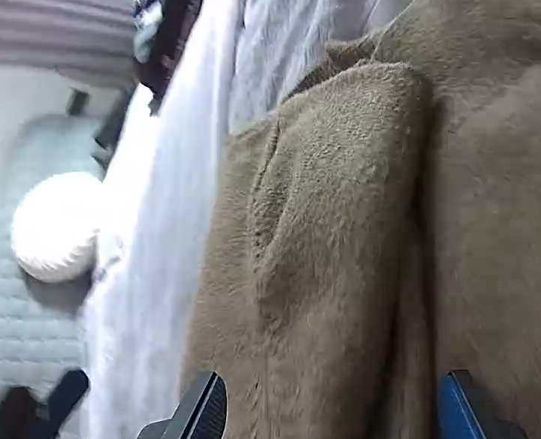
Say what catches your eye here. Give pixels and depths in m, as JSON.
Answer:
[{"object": "folded sleeve", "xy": [327, 218], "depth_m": 0.151}, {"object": "white pillow", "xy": [57, 230], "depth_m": 1.395}]

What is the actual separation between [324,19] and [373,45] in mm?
63

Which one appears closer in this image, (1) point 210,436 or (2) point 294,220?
(1) point 210,436

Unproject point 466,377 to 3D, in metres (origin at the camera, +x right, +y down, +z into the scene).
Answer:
(0.047, 0.038, 0.099)

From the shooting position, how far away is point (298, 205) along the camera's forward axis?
6.55 inches

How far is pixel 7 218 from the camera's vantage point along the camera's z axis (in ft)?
5.00

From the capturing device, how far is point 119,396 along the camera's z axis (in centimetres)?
65.5

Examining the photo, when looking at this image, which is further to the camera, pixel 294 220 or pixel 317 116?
pixel 317 116

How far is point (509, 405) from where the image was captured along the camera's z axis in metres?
0.09

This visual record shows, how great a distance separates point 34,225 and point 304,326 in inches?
59.07

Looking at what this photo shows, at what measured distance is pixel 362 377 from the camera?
0.12 m

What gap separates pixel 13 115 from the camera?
1.97m

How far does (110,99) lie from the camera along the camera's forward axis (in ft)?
7.43

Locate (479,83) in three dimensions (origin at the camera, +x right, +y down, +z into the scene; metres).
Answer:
(0.064, -0.044, 0.131)

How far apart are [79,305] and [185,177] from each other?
3.564 feet

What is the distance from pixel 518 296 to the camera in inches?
3.99

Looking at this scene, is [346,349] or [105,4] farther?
[105,4]

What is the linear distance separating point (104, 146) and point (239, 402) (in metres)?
1.62
